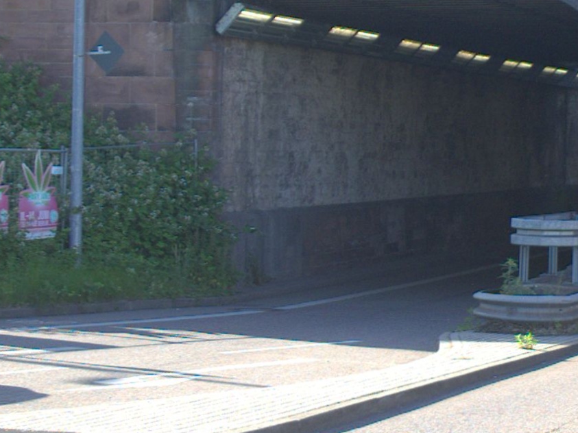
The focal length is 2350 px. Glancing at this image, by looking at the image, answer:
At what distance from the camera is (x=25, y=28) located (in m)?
36.0

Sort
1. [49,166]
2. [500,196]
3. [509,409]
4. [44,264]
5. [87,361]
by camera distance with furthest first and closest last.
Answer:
[500,196] → [49,166] → [44,264] → [87,361] → [509,409]

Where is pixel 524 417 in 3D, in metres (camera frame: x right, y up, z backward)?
(1.72, -1.46, -17.12)

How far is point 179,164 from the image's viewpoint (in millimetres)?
34274

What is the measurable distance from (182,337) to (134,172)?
7.84 m

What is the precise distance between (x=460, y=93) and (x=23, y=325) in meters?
22.6

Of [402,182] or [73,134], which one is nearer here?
[73,134]

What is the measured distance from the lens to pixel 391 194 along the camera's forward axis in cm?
4410

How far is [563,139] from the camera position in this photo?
60333mm

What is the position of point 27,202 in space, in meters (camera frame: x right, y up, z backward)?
(-3.41, 0.18, -30.74)

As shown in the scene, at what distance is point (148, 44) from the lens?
35.3 meters

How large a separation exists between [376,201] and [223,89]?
28.0ft

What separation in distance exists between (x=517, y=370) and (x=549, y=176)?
37854 millimetres

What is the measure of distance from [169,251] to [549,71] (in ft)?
79.3

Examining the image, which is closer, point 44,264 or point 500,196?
point 44,264

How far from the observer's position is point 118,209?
32576 millimetres

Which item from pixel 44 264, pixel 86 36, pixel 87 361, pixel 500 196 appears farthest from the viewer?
pixel 500 196

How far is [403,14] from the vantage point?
38965 millimetres

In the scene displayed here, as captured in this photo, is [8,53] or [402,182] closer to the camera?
[8,53]

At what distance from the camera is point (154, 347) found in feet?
81.1

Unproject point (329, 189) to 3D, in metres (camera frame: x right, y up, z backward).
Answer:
(0.69, 0.47, -40.14)

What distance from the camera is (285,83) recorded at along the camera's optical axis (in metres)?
37.6

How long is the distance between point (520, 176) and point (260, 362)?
33127mm
